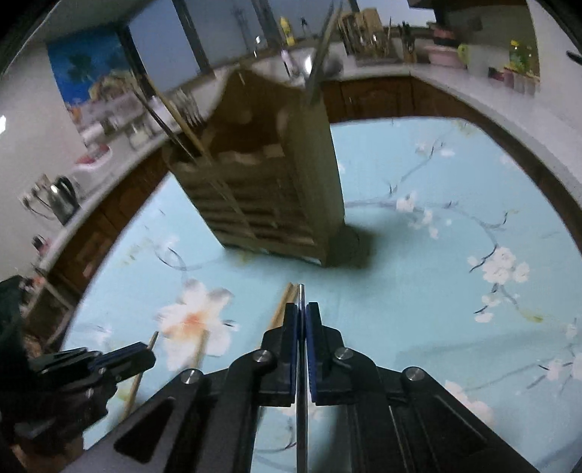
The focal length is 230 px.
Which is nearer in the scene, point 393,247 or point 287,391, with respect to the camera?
point 287,391

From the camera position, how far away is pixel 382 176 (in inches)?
11.30

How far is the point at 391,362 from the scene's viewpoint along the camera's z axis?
0.438 feet

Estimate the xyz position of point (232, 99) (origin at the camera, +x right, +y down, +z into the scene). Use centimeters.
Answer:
(-5.7, -13.3, 19.2)

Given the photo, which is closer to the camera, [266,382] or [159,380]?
[266,382]

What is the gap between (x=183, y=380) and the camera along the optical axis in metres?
0.060

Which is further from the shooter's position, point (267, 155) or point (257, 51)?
point (257, 51)

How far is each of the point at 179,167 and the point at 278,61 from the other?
162.2 centimetres

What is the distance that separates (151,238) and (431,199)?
436 mm

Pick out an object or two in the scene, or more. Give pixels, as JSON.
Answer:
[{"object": "kettle", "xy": [63, 196]}, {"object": "thin metal chopstick", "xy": [301, 406]}]

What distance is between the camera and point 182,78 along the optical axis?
1597 mm

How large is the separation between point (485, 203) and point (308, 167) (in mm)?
216

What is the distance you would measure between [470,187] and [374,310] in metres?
0.208

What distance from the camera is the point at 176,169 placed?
0.205 meters

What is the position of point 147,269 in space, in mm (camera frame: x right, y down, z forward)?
(-218, 46, 304)

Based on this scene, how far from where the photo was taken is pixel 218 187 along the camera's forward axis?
0.641ft

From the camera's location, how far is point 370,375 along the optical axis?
0.208ft

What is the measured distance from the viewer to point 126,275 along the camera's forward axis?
31.4 cm
